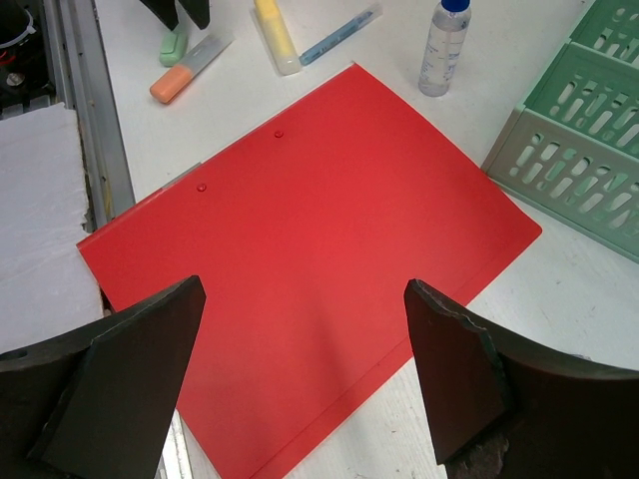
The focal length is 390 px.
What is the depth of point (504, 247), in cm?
32.3
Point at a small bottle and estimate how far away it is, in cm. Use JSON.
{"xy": [451, 17], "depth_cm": 31.9}
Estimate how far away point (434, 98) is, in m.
0.40
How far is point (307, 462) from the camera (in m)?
0.27
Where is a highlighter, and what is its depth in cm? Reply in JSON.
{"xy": [203, 54], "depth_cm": 42.9}
